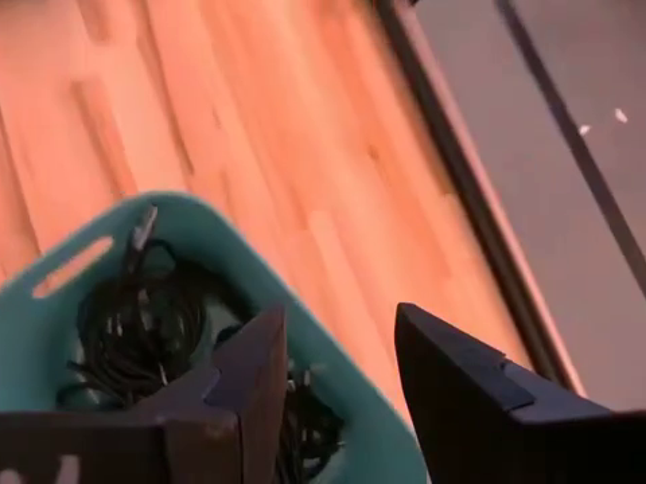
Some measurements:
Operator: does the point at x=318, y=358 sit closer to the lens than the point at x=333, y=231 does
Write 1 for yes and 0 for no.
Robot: 1
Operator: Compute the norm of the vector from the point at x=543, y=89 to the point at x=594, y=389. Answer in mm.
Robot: 1083 millimeters
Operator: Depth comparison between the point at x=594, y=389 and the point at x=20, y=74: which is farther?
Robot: the point at x=594, y=389
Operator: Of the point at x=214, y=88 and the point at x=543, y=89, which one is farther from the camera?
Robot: the point at x=543, y=89
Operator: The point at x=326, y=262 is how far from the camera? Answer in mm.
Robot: 415 millimeters
